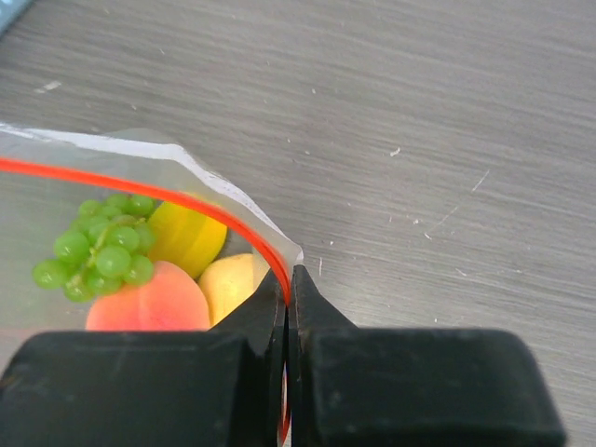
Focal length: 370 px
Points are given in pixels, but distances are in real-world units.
distance from the point at [115, 409] to the point at [193, 111]? A rough figure will do. Say it as you would aloud.
=> Thirty-six centimetres
distance from the point at [345, 93] to the point at [406, 128]? A rough figure will do. Say it as you would aloud.
=> Seven centimetres
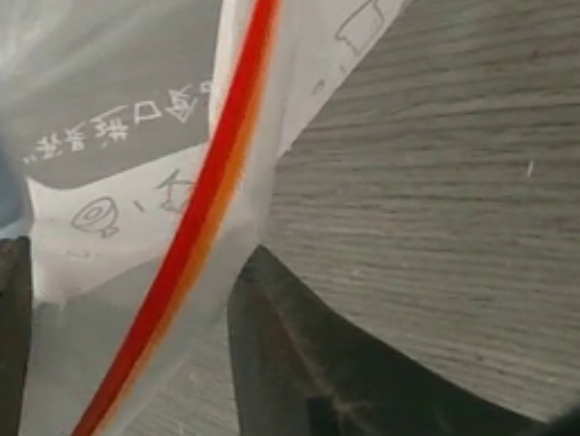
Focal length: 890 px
distance from the point at [475, 297] to the point at [369, 228]? A rough figure will do. Say it as you would aloud.
=> Four centimetres
distance from the point at [160, 183] to the point at [547, 329]? A rough figure will do. Say it as you would aloud.
=> Nine centimetres
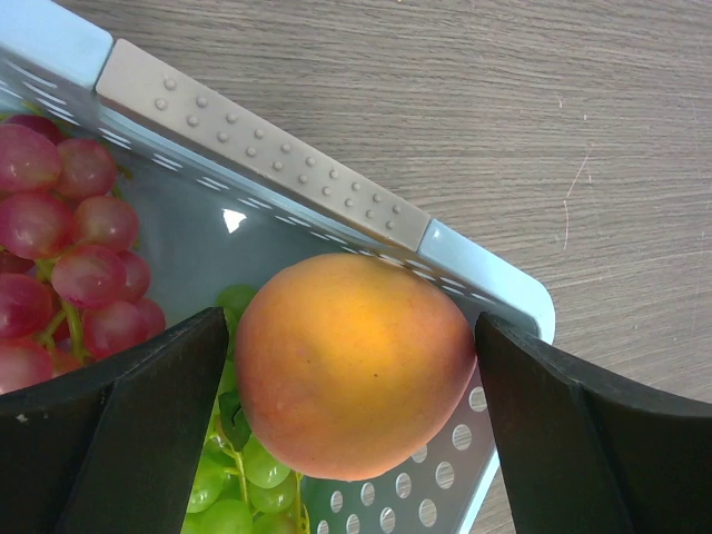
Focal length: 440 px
distance from the point at [359, 241] to the point at [487, 194]? A rough figure will do. Say it as you would aloud.
=> Eleven centimetres
distance from the point at [322, 345] to the point at [193, 32]? A rough figure will do. Say it as you would aloud.
=> Twelve centimetres
